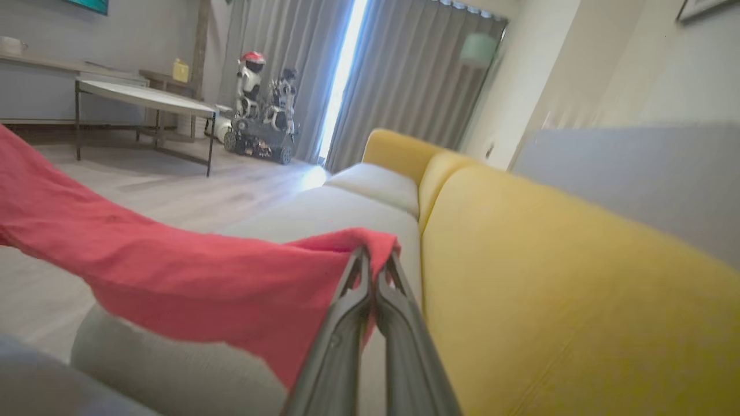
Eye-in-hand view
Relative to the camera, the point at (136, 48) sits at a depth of 229 cm.
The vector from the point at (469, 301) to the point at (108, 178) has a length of 197 cm.
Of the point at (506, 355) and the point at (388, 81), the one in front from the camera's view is the point at (506, 355).
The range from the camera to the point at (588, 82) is 130 cm.
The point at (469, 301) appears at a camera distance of 48 cm.
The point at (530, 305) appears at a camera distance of 32 cm.
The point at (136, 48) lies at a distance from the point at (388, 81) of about 236 cm.
